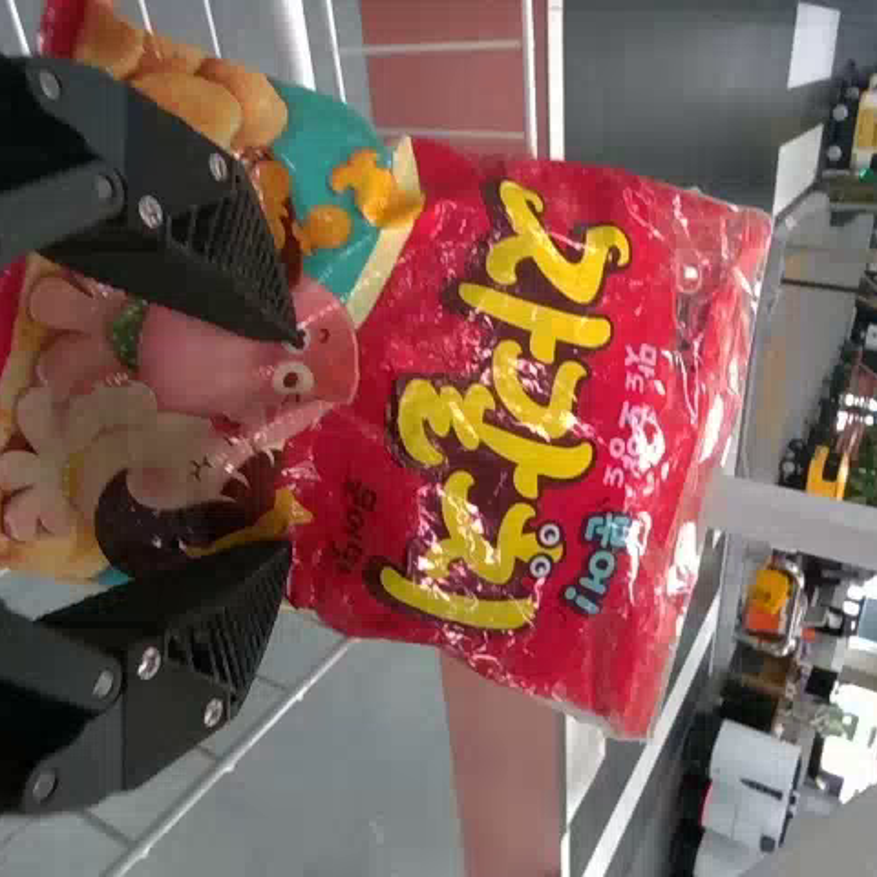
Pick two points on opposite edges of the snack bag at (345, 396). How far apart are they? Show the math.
Real span ~ 12.4 cm
Opposite edges: (293, 602), (411, 140)
Span in the image = sqrt((411 - 293)**2 + (602 - 140)**2) = 477 px
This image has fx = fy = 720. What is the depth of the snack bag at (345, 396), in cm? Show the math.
Distance = focal length * real span / span in the image = 720 * 12.4 / 477 = 18.7 cm
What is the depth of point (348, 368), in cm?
17.5
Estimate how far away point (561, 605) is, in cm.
19.3
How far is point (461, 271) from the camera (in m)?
0.18
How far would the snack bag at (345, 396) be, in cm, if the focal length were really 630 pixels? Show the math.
Distance = focal length * real span / span in the image = 630 * 12.4 / 477 = 16.4 cm
